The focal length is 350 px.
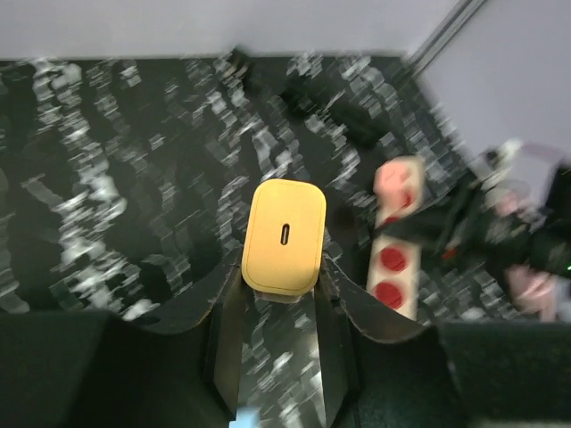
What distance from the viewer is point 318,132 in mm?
508

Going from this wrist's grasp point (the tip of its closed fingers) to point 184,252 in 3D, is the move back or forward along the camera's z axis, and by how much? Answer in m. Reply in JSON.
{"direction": "forward", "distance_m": 0.220}

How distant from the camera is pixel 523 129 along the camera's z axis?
0.58 m

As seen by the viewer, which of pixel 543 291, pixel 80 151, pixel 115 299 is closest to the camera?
pixel 115 299

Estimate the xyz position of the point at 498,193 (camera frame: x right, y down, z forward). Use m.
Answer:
(0.246, -0.027, 0.401)

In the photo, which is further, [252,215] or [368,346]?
[252,215]

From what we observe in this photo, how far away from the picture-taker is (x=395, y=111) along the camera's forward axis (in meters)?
0.59

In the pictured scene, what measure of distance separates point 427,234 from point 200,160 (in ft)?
0.93

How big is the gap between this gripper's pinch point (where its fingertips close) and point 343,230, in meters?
0.31

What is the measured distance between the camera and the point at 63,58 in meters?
0.41

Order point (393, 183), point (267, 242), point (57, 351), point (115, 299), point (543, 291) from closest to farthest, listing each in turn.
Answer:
point (57, 351) → point (267, 242) → point (115, 299) → point (393, 183) → point (543, 291)

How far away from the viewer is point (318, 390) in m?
0.10

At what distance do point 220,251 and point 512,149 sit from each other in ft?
1.24

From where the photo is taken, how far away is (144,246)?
0.36m

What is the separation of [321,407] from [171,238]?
31.3 centimetres

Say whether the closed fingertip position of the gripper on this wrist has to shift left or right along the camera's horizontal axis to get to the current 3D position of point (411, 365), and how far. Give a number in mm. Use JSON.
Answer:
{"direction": "right", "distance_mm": 16}

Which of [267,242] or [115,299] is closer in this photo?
[267,242]

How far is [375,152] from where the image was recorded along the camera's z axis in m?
0.53

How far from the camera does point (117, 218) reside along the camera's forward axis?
360 millimetres

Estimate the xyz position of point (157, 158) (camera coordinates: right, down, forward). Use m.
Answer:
(-0.150, -0.069, 0.403)

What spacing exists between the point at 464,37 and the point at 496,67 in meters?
0.09

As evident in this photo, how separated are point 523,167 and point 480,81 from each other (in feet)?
0.56

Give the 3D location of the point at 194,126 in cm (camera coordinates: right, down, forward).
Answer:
(-11.6, -11.5, 43.9)

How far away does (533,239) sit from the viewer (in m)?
0.35

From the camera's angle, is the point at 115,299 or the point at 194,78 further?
the point at 194,78

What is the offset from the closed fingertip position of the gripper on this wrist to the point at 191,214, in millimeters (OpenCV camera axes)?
(-105, -22, 240)

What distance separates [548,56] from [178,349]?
27.12 inches
